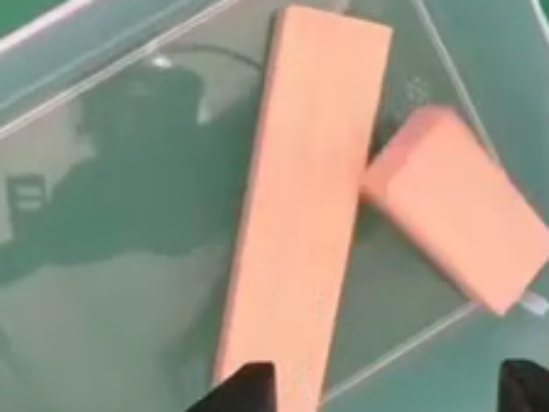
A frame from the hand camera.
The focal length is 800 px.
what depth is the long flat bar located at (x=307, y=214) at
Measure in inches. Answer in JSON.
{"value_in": 8.5}
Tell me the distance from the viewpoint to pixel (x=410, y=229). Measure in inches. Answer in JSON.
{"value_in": 8.7}
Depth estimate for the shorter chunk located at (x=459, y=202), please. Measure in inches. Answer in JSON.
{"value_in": 8.8}
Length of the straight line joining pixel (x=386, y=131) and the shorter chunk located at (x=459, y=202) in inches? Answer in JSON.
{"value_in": 1.2}
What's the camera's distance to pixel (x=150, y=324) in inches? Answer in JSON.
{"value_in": 9.1}
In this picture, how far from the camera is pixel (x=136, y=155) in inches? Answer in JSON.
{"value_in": 8.8}
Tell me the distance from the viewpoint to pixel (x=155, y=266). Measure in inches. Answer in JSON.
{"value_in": 9.0}
